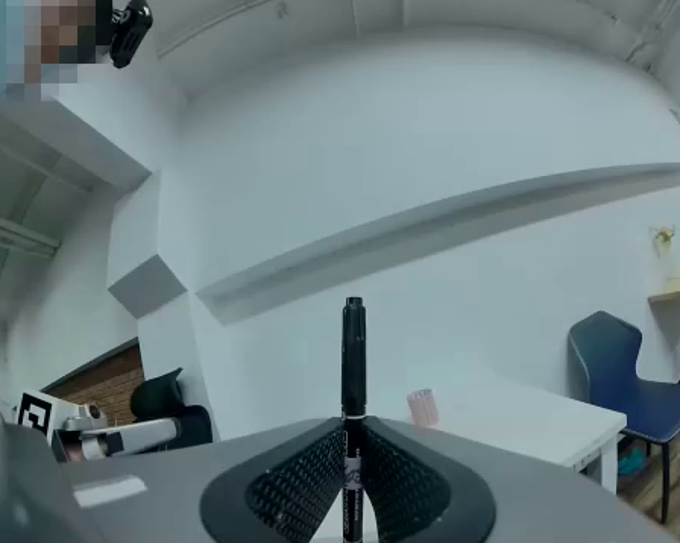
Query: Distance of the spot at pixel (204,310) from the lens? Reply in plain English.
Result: From where the picture was taken, the spot at pixel (204,310) is about 96.4 centimetres away.
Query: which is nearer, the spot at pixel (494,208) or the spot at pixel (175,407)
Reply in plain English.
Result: When the spot at pixel (494,208) and the spot at pixel (175,407) are compared by distance to the camera, the closer is the spot at pixel (175,407).
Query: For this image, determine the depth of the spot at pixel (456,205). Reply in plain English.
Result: The spot at pixel (456,205) has a depth from the camera of 89.6 centimetres.
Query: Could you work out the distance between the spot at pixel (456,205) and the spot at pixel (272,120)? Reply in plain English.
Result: The estimated distance from the spot at pixel (272,120) to the spot at pixel (456,205) is 104.9 centimetres.
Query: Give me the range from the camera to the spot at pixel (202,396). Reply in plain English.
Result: The camera sees the spot at pixel (202,396) at a depth of 74.8 centimetres.
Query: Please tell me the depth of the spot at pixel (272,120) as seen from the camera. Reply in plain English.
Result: The estimated depth of the spot at pixel (272,120) from the camera is 116.5 centimetres.
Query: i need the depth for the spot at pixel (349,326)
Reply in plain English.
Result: From the viewpoint of this photo, the spot at pixel (349,326) is 10.7 centimetres away.
